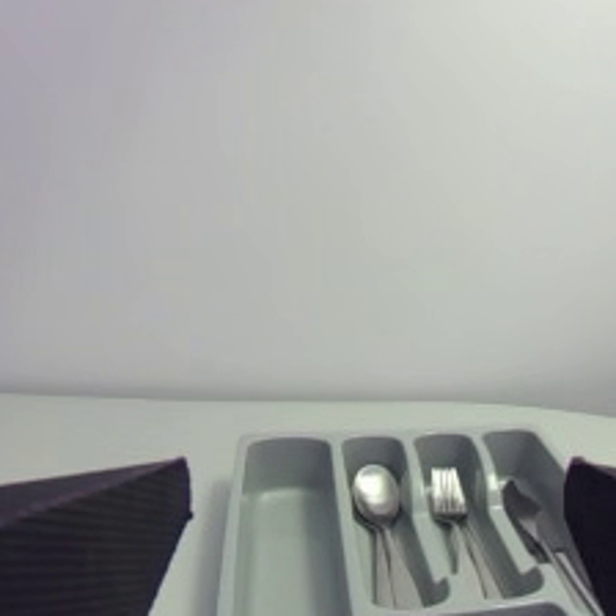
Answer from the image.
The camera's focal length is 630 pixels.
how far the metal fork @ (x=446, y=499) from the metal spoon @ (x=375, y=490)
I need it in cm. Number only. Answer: 6.4
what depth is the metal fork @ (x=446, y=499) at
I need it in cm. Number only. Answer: 53.4
